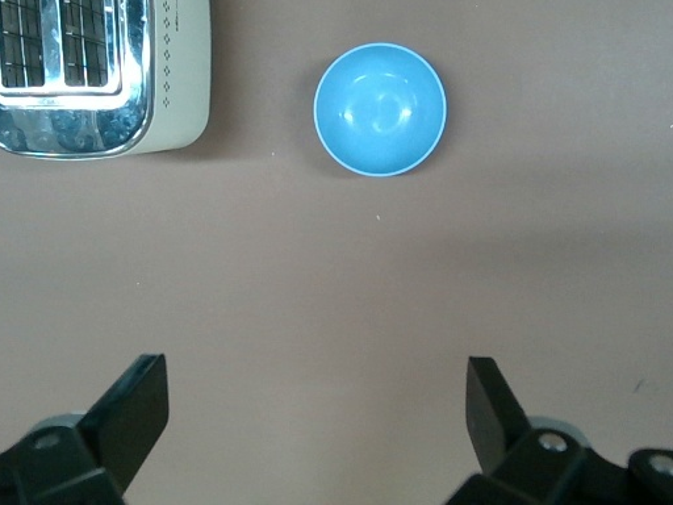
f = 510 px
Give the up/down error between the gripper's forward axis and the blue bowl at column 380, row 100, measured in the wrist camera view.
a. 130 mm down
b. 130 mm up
b.

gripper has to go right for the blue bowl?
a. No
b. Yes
b.

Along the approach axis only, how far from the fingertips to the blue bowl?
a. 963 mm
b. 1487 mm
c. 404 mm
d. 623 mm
c.

